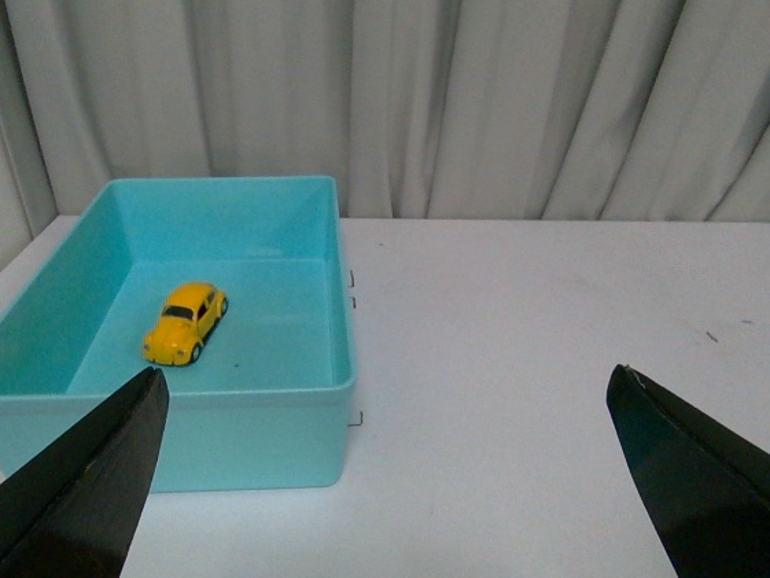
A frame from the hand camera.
> how far do I still have to push forward to be even with the turquoise bin at pixel (x=305, y=434)
6.2 in.
> To aim straight at the turquoise bin at pixel (x=305, y=434), how far up or down in the tool frame should the gripper travel?
Down by 7.5 in.
